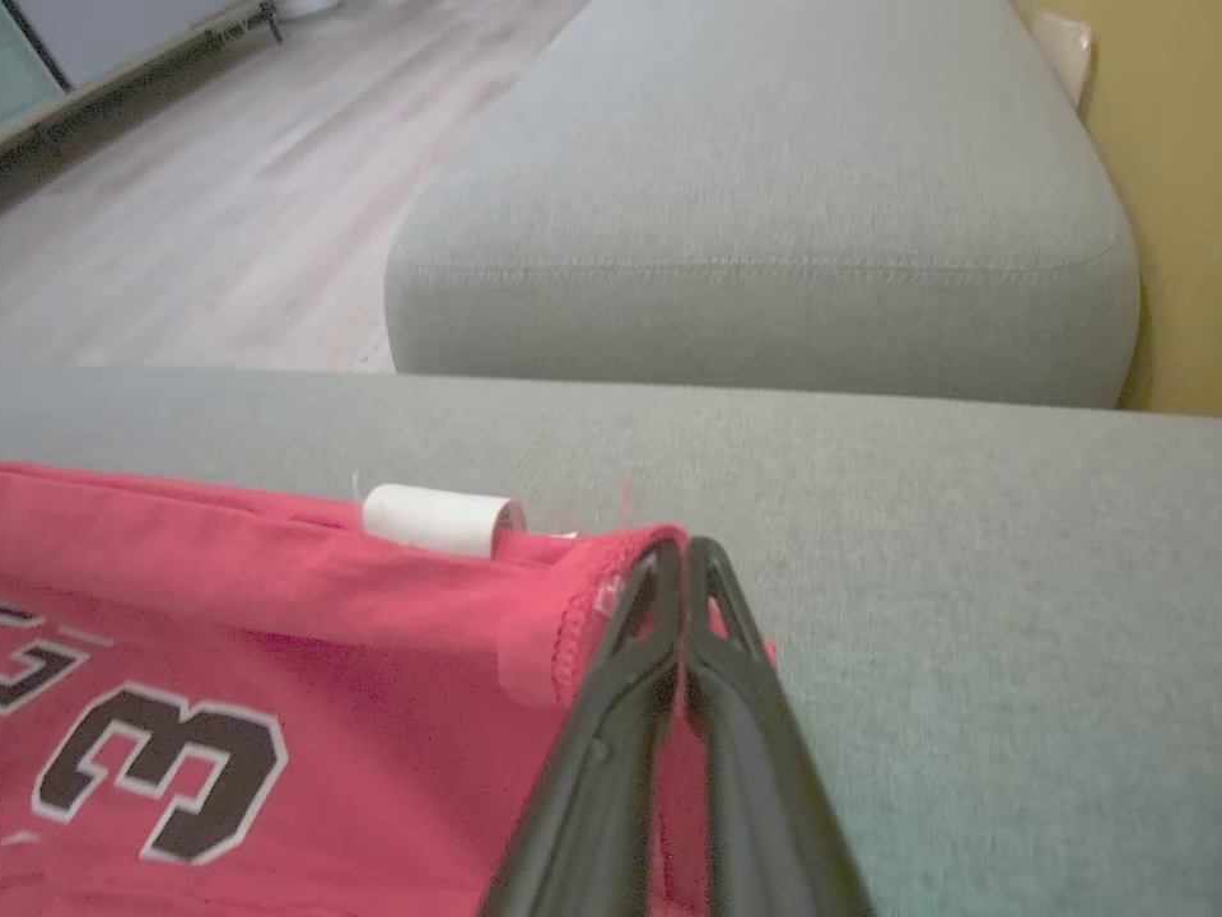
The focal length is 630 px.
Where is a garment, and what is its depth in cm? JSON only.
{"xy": [241, 696], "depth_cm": 18.7}
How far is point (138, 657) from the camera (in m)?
0.199
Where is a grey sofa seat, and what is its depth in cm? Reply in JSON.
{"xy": [778, 195], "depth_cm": 41.9}
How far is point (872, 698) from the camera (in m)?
0.175
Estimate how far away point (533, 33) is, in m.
1.976
